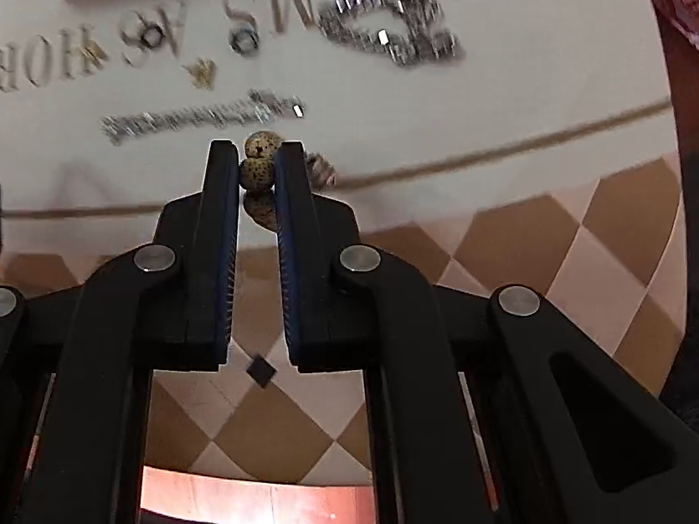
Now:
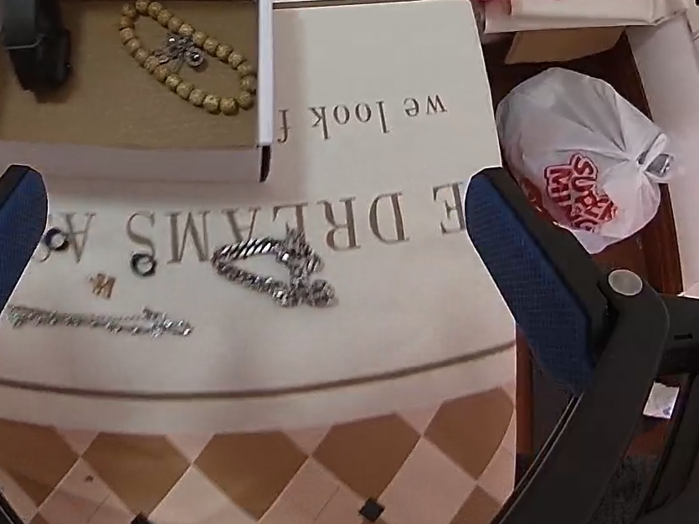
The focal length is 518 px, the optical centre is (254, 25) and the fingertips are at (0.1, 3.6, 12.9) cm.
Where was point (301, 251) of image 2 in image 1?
out of view
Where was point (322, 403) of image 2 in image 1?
[461, 186]
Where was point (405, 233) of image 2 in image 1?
out of view
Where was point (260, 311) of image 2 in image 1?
[380, 76]
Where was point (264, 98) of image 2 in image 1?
out of view
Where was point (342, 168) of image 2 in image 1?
out of view
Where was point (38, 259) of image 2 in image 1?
[134, 65]
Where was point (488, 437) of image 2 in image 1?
[655, 228]
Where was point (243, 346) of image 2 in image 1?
[365, 120]
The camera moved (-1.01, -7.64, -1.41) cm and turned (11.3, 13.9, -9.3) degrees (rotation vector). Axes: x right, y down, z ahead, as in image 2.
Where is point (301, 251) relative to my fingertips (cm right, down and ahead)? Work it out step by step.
In image 1: out of view, so can't triangulate
Depth ≈ 25.4 cm
Right of the camera ≈ 2.5 cm
Down from the camera ≈ 12.0 cm
From the fingertips = (right, down, depth) - fingertips = (2.5, 12.0, 25.4) - (0.1, 3.6, 12.9) = (2.4, 8.4, 12.5) cm
Is that point where the fingertips would close? no
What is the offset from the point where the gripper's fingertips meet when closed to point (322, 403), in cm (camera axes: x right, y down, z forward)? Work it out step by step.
In image 1: (461, 186)
Lens distortion: too large to triangulate
Depth ≈ 21.2 cm
Right of the camera ≈ 3.5 cm
Down from the camera ≈ 19.5 cm
From the fingertips = (right, down, depth) - fingertips = (3.5, 19.5, 21.2) - (0.1, 3.6, 12.9) = (3.4, 15.9, 8.3) cm
Is that point where the fingertips would close? no
